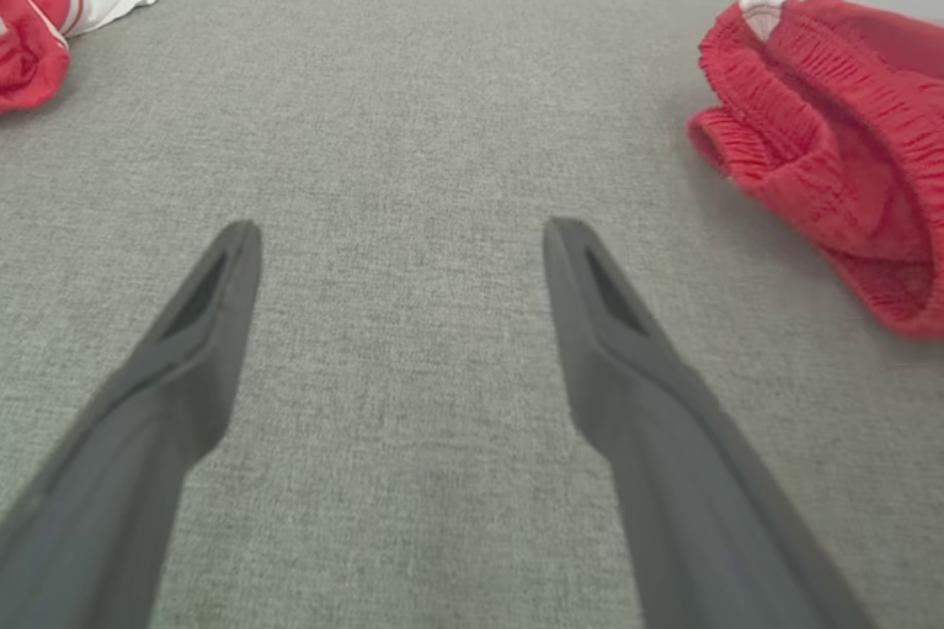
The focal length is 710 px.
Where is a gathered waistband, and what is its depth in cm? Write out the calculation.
Pixel: (857, 147)
Opposite edges: (809, 235), (927, 108)
Span in the image = √((927 − 809)² + (235 − 108)²) = 173 px
Real span ≈ 4.8 cm
Distance = focal length × real span / span in the image = 710 × 4.8 / 173 = 19.7 cm
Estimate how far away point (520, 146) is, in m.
0.272
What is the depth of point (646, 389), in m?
0.079
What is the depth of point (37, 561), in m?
0.061
